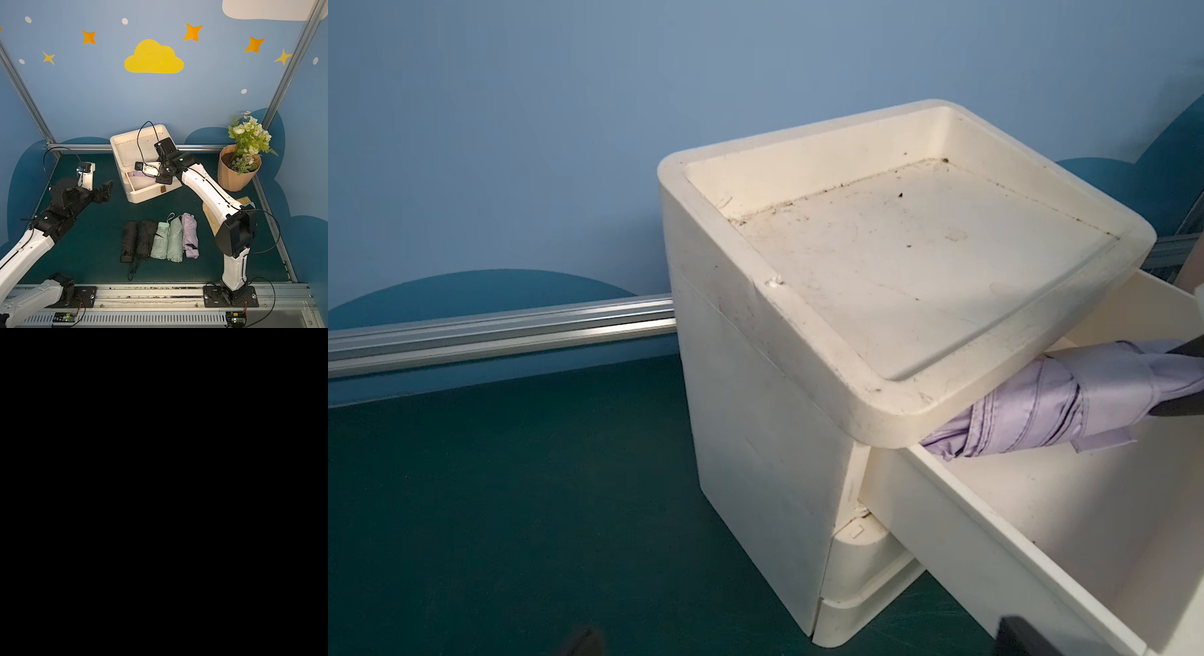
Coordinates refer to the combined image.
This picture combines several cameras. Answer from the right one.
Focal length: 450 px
> left shift needed to align gripper with the folded lilac umbrella at pixel (1061, 401)? Format: JSON
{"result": false}
> Please estimate how far the folded lilac umbrella at pixel (1061, 401) lies ahead of the gripper tips along its pointing axis. Give it in centimeters. Format: JSON
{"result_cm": 12}
